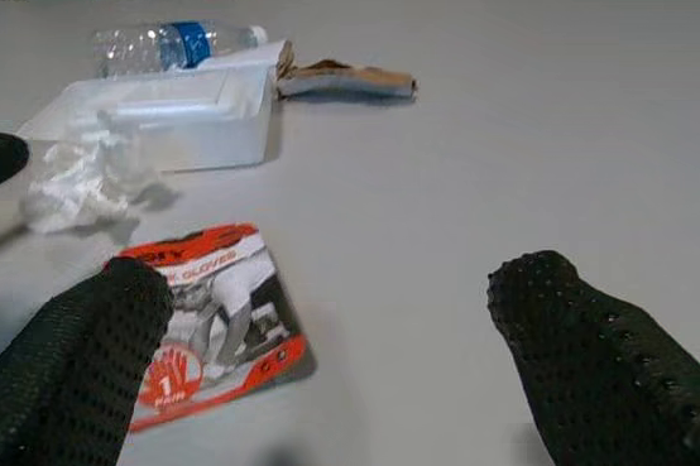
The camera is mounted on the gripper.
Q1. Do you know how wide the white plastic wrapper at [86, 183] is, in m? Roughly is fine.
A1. About 0.07 meters

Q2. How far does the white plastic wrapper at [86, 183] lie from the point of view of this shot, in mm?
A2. About 272 millimeters

